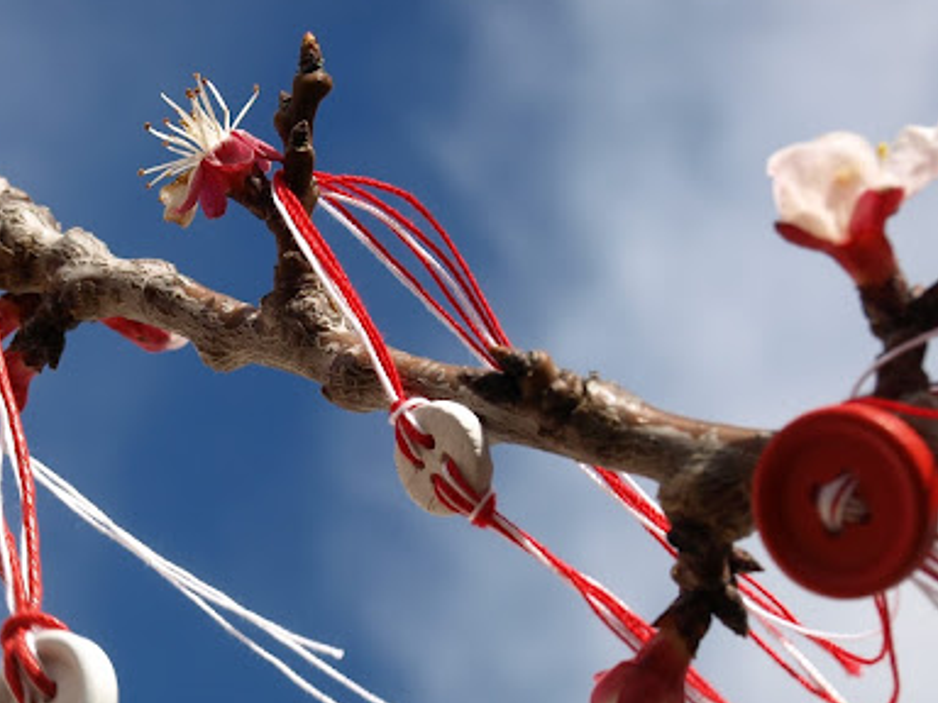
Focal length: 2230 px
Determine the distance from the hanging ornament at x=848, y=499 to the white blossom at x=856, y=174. roughly 4.0 cm
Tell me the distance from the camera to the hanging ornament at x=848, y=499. Approximately 22.8 cm.
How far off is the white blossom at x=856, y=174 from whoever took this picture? I'd estimate 24.4 cm.
